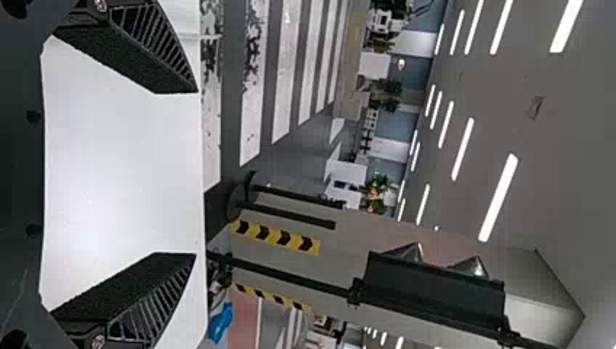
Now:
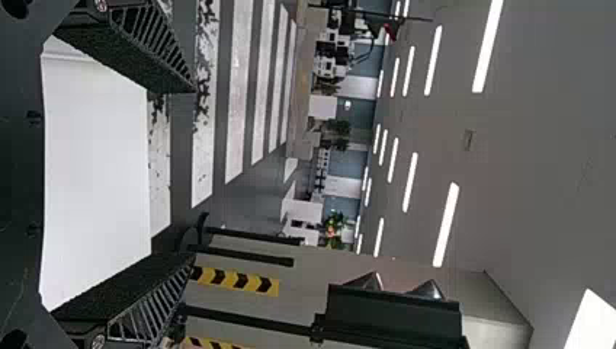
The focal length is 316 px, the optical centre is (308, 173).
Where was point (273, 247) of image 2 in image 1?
[316, 209]
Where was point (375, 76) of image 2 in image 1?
[434, 31]
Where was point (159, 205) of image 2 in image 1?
[209, 164]
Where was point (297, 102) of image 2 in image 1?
[347, 60]
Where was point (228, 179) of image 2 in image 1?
[275, 139]
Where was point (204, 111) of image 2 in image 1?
[253, 70]
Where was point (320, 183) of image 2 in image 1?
[366, 145]
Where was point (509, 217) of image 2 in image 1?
[573, 197]
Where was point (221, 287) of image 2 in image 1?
[265, 242]
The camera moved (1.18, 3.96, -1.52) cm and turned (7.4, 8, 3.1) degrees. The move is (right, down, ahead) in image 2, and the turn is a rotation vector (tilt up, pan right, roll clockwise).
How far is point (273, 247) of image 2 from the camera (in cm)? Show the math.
In image 1: (316, 209)
Lens distortion: small
Without the rotation = (316, 209) rotated by (-7.4, -8, -3.1) degrees = (274, 252)
Shift in y = 252 − 247 = 5 px, too small to triangulate
Estimated depth ≈ 319.9 cm
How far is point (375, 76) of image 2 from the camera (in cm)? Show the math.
In image 1: (434, 31)
Lens distortion: small
Without the rotation = (434, 31) rotated by (-7.4, -8, -3.1) degrees = (375, 78)
Shift in y = 78 − 76 = 2 px, too small to triangulate
Estimated depth ≈ 1329.7 cm
